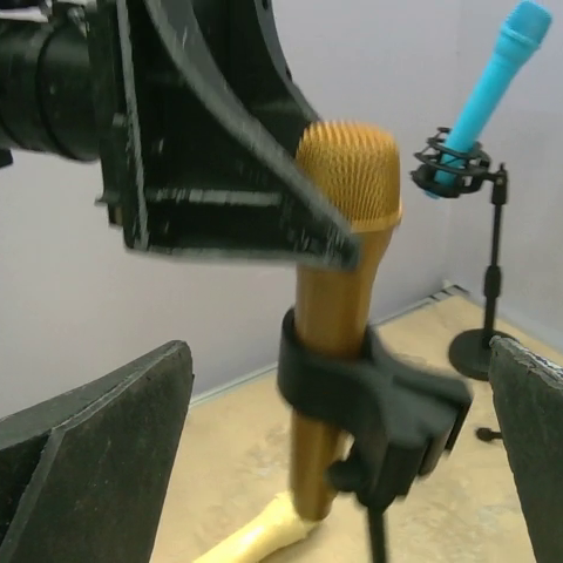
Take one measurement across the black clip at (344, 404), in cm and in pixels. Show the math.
Physical span ≈ 8.3 cm
Endpoints: (279, 367), (439, 458)
Apparent span = √((439 − 279)² + (458 − 367)²) = 184 px
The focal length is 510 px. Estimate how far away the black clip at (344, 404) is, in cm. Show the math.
Distance from the camera = focal length × physical span ÷ apparent span = 510 × 8.3 ÷ 184 = 23.0 cm
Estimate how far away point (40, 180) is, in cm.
55.6
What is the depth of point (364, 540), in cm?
51.0
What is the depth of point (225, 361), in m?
0.78
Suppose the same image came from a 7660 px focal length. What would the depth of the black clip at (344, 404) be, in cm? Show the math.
Distance from the camera = focal length × physical span ÷ apparent span = 7660 × 8.3 ÷ 184 = 345.5 cm
